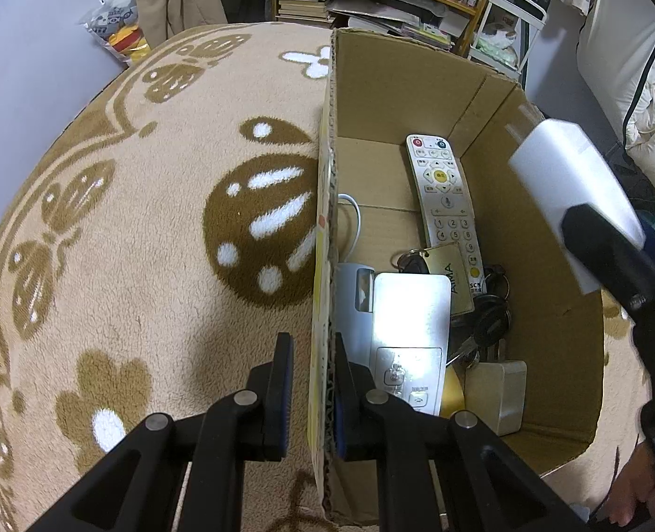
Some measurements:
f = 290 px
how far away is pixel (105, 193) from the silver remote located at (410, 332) 10.7 inches
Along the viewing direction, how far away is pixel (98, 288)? 6.8 inches
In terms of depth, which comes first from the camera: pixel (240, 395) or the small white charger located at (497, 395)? pixel (240, 395)
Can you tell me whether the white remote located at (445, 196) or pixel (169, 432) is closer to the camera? pixel (169, 432)
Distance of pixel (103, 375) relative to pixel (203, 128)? 9.0 inches
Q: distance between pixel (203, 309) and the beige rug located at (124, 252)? 3.3 inches
